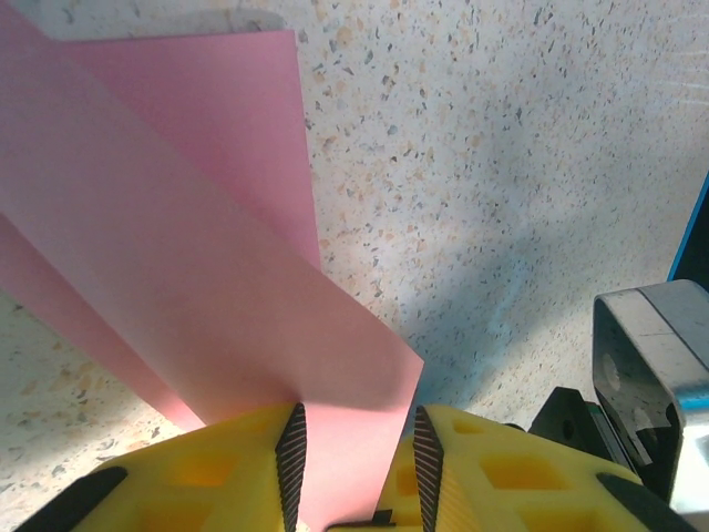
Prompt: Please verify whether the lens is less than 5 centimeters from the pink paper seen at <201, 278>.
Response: nope

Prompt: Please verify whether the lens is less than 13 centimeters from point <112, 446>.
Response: yep

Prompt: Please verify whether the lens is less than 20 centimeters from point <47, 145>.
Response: yep

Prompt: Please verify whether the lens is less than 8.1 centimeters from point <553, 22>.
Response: nope

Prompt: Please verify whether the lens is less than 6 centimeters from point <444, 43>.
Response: nope

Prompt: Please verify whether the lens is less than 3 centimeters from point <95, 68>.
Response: nope

